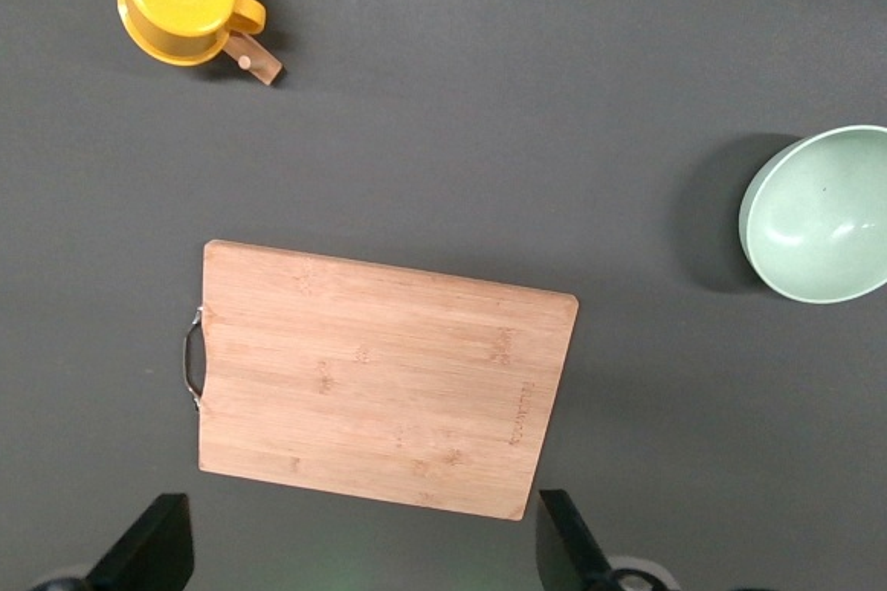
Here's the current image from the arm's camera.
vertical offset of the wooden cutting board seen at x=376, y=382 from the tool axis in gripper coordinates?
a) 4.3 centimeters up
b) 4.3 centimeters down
b) 4.3 centimeters down
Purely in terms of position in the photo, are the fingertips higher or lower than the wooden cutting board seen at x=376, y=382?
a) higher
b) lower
b) lower
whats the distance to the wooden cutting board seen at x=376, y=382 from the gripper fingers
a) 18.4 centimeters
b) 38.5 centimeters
b) 38.5 centimeters
